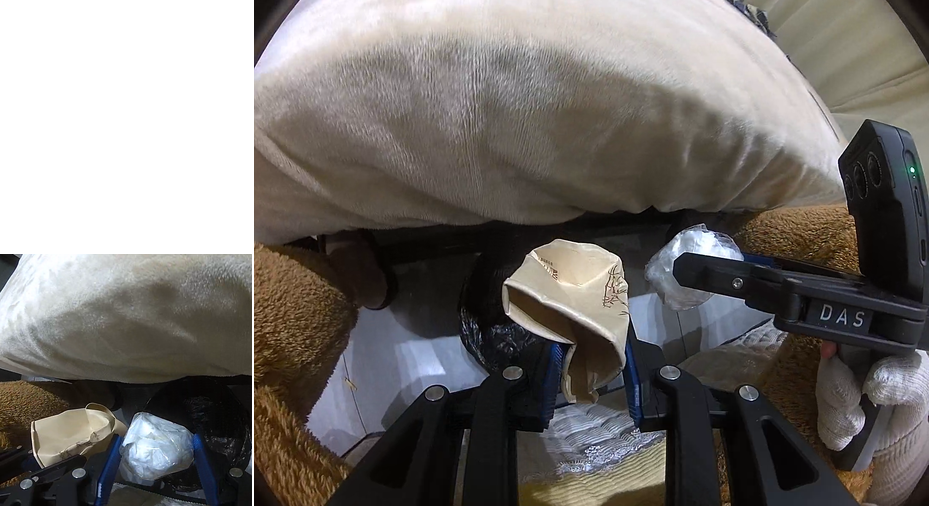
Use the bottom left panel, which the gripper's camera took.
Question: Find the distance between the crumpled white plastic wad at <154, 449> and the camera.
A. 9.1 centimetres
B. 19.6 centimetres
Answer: A.

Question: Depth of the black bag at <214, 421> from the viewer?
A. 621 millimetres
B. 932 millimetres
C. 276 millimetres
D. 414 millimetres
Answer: D.

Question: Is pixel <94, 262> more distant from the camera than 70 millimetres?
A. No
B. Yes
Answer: B.

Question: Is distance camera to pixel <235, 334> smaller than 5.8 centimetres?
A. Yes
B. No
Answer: B.

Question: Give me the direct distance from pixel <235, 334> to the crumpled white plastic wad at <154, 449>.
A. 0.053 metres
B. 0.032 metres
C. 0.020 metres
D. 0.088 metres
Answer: D.

